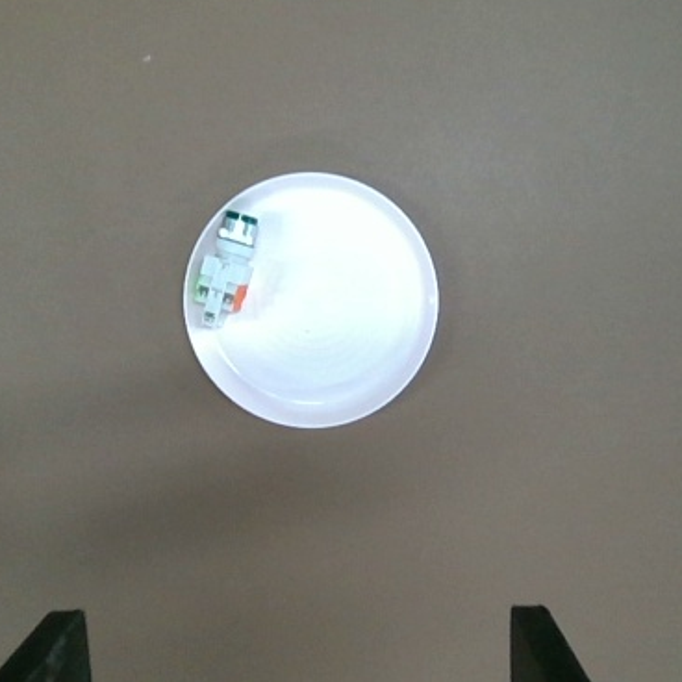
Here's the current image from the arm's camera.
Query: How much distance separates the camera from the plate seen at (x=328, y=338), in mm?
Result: 539 mm
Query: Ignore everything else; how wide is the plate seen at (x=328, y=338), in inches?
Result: 7.3 in
